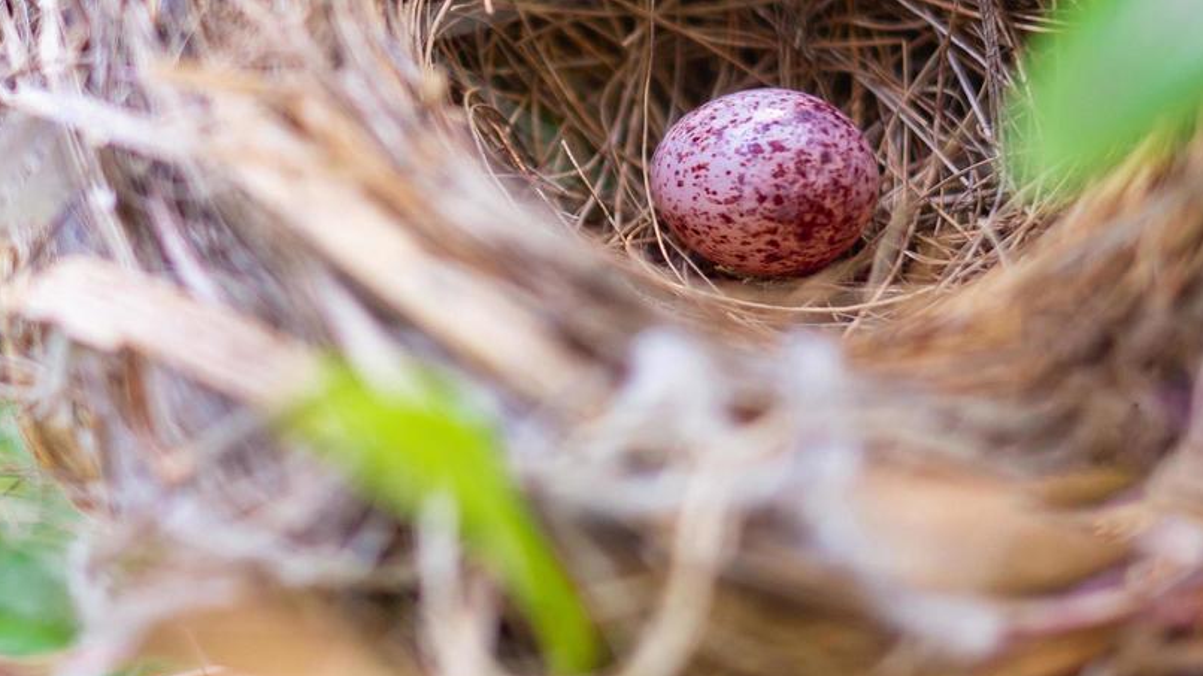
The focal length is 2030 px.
- the speckled egg @ <766, 181>_width: 1.9 cm
- the speckled egg @ <766, 181> distance from viewpoint: 20.4 cm
